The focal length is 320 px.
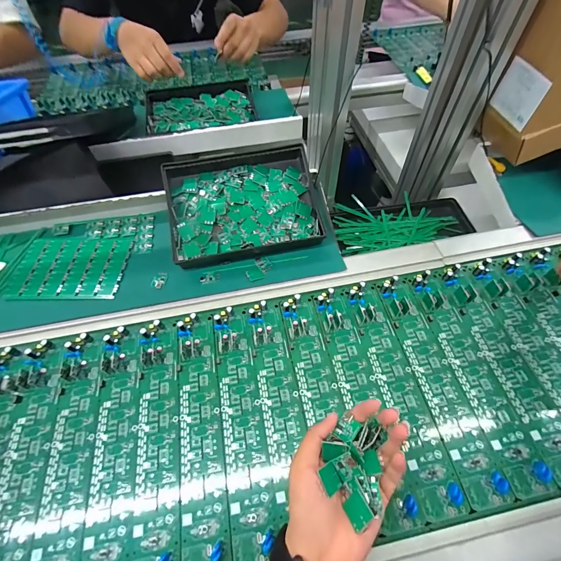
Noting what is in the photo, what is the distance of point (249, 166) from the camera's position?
0.528 metres

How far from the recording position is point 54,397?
0.396 metres

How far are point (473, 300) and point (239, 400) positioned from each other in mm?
352

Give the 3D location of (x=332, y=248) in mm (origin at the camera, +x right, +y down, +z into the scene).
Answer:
(81, -49, 495)

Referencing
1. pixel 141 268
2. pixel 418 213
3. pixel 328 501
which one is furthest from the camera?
pixel 418 213

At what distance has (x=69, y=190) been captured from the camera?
0.670 metres

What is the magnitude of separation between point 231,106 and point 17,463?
710 mm

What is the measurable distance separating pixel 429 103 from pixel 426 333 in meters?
0.481

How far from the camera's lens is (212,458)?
0.354 meters

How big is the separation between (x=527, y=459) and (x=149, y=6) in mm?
1250

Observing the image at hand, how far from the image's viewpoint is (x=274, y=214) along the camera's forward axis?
0.507 m

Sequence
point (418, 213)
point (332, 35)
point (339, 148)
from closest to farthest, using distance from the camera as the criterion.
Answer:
point (332, 35), point (339, 148), point (418, 213)

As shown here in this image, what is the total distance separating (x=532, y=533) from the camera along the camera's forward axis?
0.305m

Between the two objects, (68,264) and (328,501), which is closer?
(328,501)

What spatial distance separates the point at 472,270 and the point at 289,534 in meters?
0.422

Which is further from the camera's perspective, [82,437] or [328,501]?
[82,437]

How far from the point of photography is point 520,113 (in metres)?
0.484

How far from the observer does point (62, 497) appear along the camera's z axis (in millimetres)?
339

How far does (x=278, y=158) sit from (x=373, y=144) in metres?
0.489

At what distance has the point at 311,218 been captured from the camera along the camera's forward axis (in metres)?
0.507

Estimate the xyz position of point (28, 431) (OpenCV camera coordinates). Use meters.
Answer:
(-0.299, 0.179, 0.377)

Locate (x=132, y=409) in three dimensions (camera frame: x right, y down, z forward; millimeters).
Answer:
(-181, 157, 389)

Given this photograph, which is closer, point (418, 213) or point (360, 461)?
point (360, 461)
